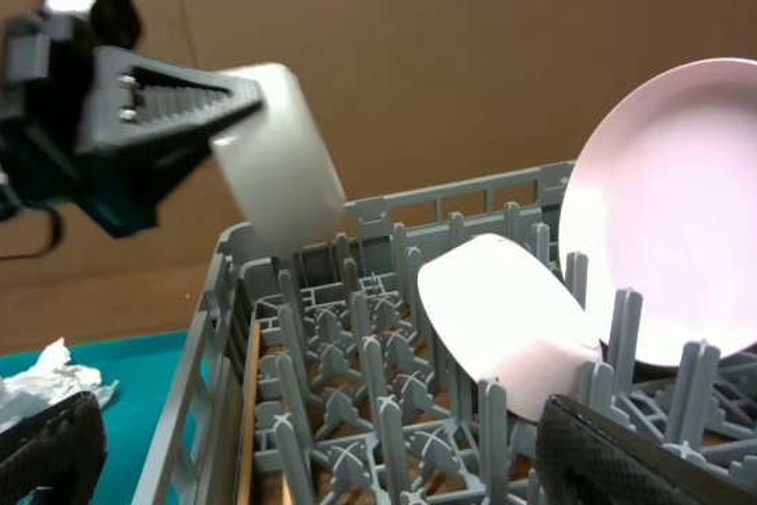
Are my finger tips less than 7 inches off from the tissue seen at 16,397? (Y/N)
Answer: N
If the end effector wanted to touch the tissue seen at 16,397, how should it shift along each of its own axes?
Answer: left by 10.1 inches / down by 7.8 inches / forward by 8.7 inches
